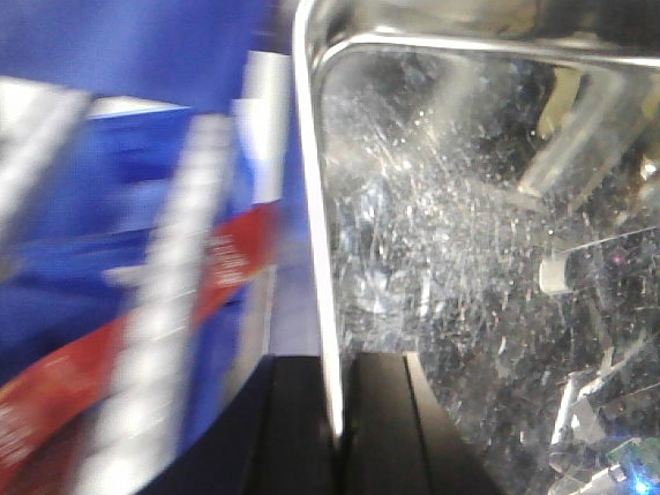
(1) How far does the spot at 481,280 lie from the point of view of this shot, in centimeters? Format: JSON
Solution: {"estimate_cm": 19.8}
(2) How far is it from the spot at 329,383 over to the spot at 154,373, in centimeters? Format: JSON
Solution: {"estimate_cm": 26.8}
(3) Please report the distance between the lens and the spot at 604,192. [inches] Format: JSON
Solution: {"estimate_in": 9.1}
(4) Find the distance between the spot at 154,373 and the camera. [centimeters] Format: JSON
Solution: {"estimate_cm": 34.9}
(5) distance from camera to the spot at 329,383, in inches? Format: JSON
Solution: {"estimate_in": 4.2}
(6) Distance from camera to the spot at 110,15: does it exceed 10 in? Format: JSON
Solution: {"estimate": true}
